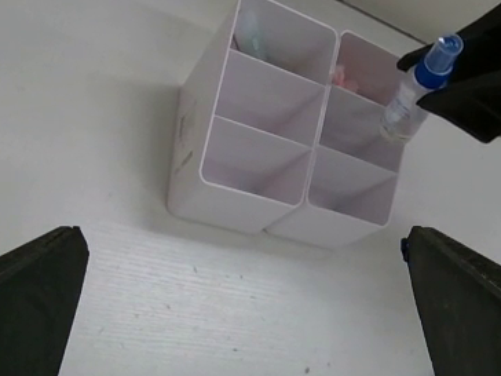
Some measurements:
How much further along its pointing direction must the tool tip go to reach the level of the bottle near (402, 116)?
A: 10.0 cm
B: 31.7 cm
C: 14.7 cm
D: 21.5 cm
D: 21.5 cm
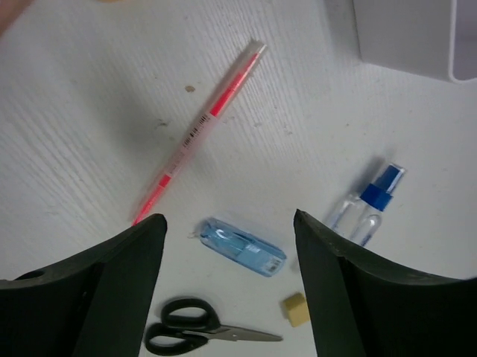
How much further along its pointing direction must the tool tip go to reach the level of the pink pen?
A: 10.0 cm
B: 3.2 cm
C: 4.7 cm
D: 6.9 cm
D: 6.9 cm
